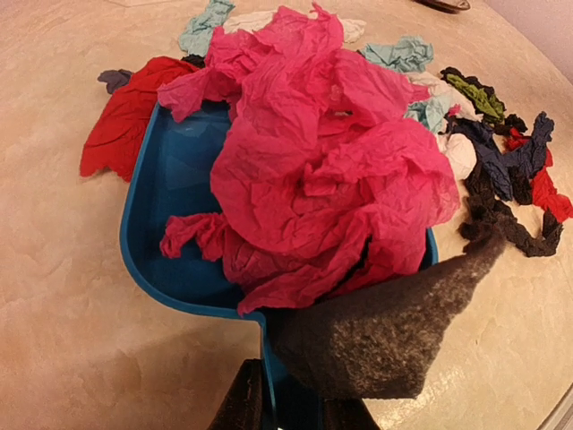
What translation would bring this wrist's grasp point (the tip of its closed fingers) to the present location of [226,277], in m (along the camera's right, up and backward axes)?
(-0.022, 0.030, -0.010)

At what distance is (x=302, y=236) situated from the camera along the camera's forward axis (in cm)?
9.3

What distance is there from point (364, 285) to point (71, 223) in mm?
156

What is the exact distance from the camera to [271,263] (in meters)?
0.096

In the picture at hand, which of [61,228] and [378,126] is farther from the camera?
[61,228]

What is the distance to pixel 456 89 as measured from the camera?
0.216 meters

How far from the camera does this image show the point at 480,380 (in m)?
0.137

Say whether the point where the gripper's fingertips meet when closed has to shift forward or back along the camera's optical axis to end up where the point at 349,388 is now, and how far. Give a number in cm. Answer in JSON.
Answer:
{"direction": "back", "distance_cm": 3.3}

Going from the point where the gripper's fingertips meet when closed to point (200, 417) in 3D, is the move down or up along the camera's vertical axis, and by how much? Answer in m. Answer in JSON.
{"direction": "down", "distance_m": 0.038}

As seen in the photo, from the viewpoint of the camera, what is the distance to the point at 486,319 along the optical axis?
0.155 m

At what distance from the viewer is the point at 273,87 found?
0.093 metres

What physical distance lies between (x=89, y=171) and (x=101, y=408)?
12.2cm

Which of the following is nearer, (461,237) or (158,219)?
(158,219)

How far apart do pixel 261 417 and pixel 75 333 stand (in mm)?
114

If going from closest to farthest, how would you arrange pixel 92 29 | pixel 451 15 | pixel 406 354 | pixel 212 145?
pixel 406 354
pixel 212 145
pixel 92 29
pixel 451 15

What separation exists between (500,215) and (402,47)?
0.522ft

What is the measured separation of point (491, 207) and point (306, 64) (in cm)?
15.9

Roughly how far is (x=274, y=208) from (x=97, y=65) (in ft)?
0.754

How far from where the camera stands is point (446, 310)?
0.062 meters

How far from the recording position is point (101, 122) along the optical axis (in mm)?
145

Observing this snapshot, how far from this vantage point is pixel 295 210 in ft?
0.314

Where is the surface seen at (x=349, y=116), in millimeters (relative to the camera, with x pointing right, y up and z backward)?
(21, 33, -101)

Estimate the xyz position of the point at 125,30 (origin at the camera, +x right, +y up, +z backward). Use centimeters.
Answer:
(-15.4, 17.6, -23.9)

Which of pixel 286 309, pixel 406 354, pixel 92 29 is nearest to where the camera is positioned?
pixel 406 354

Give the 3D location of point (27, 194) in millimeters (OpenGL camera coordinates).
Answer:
(-163, 13, -151)

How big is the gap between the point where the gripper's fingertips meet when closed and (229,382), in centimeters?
4.8

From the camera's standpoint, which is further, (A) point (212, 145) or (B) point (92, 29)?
(B) point (92, 29)
